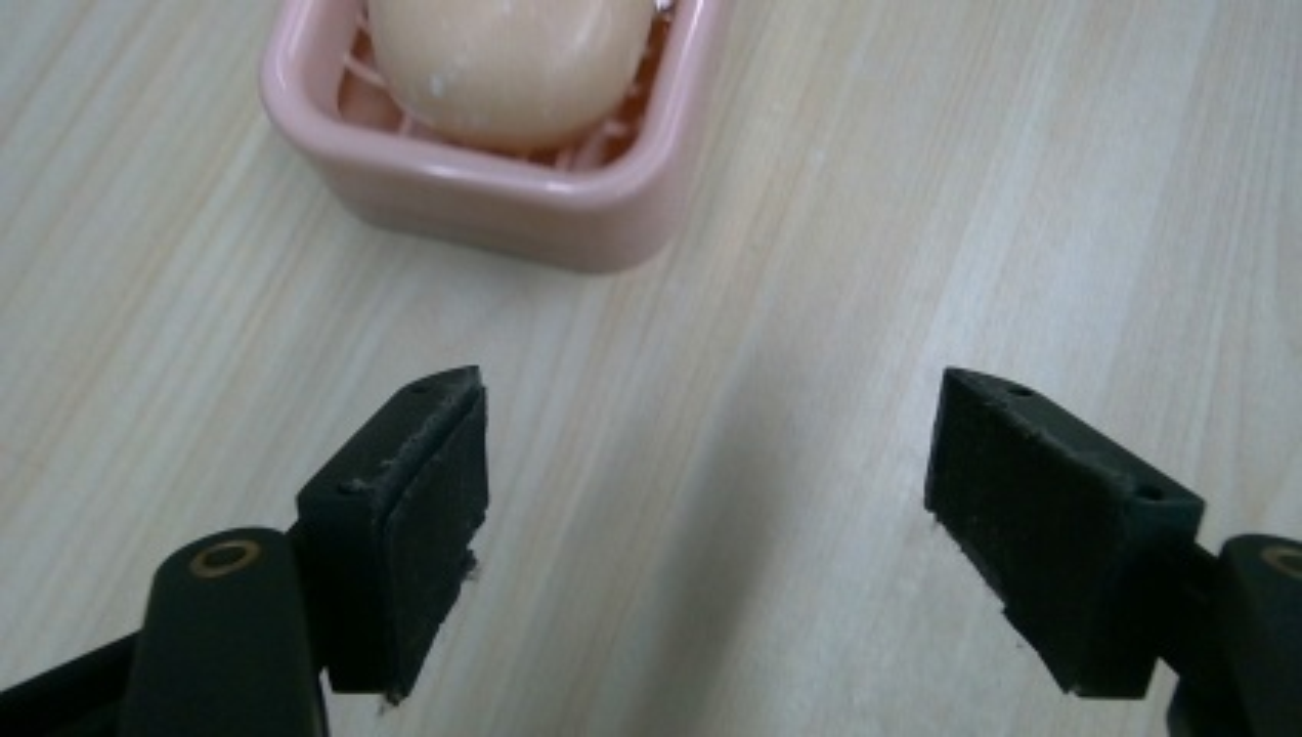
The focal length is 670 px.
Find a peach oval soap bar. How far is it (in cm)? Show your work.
Pixel: (508, 72)
Opposite edges: (385, 75), (634, 75)
Size in pixels = 634 - 385 = 249 px
True size ≈ 4.7 cm
Distance from the camera = focal length · true size / size in pixels = 670 · 4.7 / 249 = 12.6 cm
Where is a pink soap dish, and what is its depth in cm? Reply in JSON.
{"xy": [581, 207], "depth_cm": 12.5}
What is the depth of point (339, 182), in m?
0.140
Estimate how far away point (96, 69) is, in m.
0.166
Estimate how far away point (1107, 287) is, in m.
0.155
